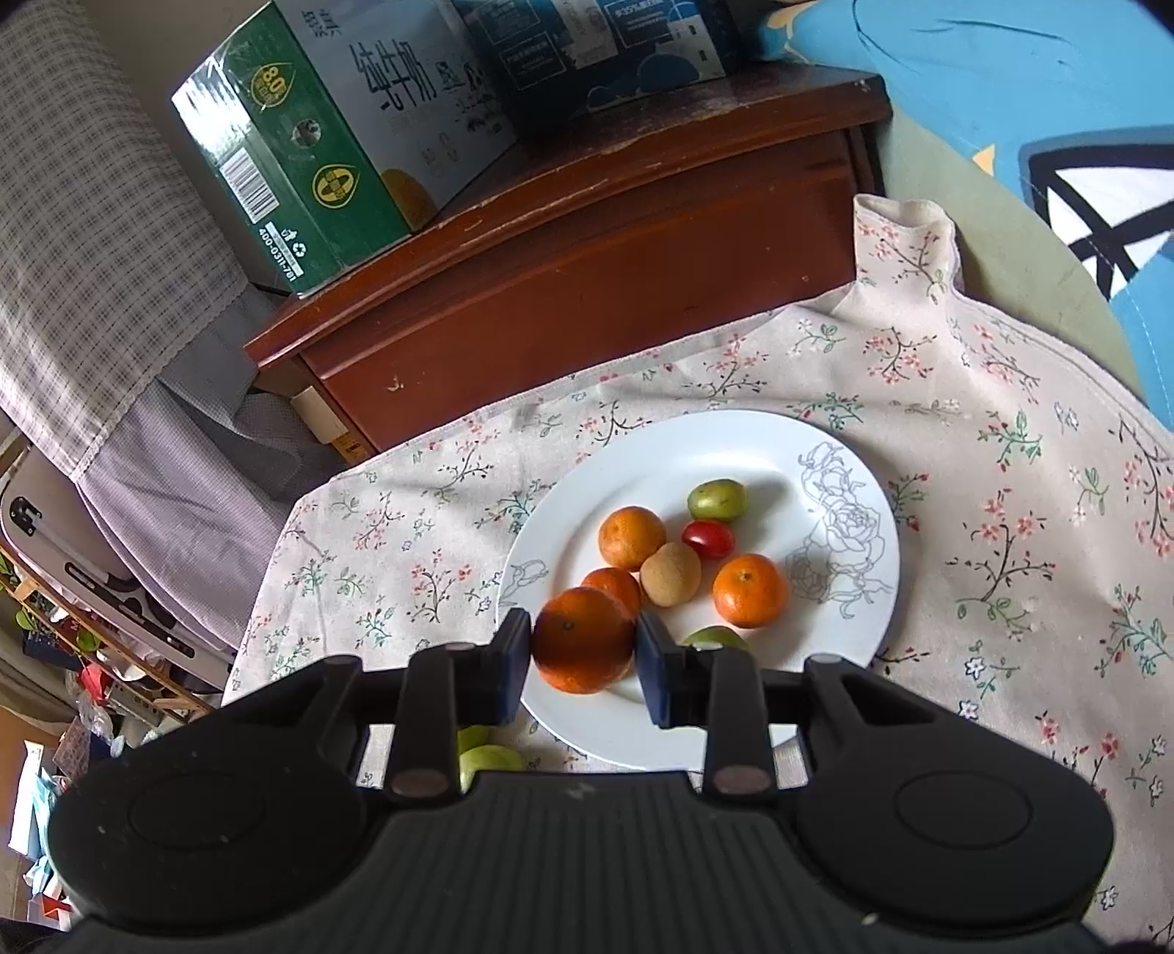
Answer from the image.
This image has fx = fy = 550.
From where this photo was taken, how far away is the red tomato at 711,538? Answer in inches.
10.0 inches

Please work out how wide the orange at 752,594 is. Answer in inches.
1.2 inches

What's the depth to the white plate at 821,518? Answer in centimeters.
24.8 centimeters

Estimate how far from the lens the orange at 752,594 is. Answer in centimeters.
21.7 centimeters

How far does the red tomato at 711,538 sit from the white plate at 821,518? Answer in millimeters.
56 millimeters

